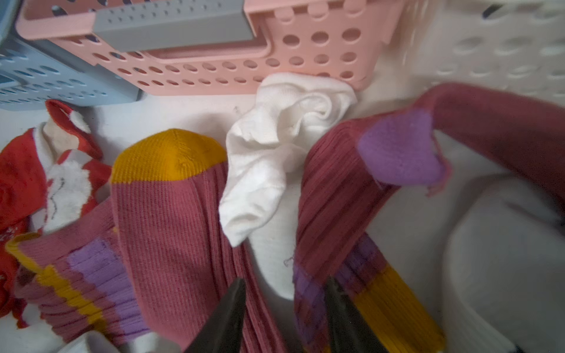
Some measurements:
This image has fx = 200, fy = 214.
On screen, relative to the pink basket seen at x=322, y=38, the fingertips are lower.
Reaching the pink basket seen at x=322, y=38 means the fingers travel 0.7in right, 3.9in up and 2.1in forward.
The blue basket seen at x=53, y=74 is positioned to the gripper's left.
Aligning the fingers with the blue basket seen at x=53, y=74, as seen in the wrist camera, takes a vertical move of 3.3in up.
